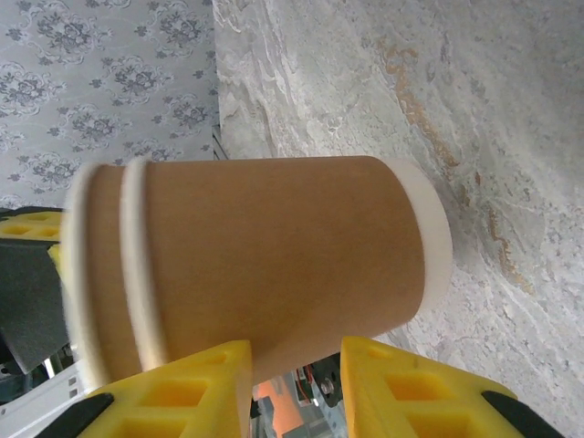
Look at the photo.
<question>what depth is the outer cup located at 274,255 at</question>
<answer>94 mm</answer>
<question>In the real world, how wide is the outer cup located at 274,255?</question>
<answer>67 mm</answer>
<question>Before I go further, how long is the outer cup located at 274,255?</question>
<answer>111 mm</answer>
